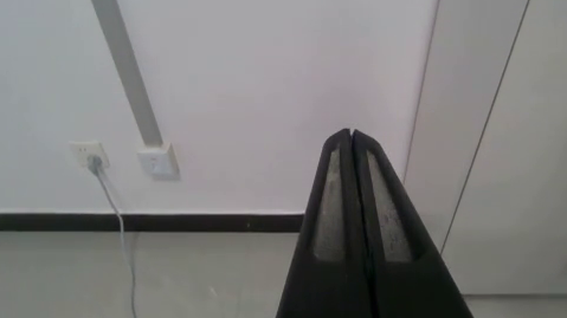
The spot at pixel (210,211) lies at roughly 42.5 in from the camera.
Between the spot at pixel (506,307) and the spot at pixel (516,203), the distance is 18.4 in.
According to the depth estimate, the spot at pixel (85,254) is 42.9 in from the camera.
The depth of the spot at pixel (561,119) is 20.0 in.
